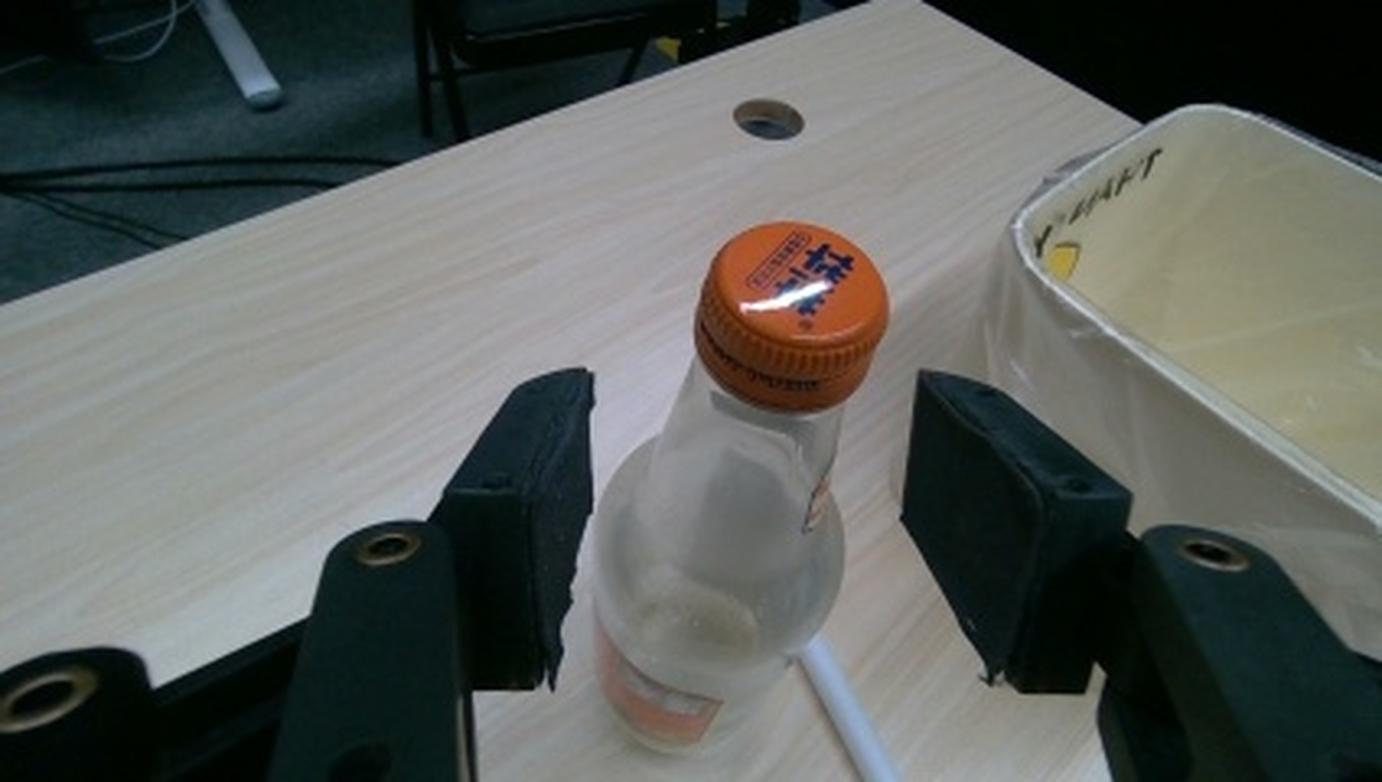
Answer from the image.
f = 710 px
Using a heat-style depth colormap where near is light and far is dark, would the orange cap at pixel (793, 294) or the white straw be the lighter patch? Pick the white straw or the orange cap at pixel (793, 294).
A. the white straw B. the orange cap
B
Moving straight at a fixed speed, which of the white straw or the orange cap at pixel (793, 294) would take the camera fewer seconds to touch?
A. the orange cap B. the white straw
A
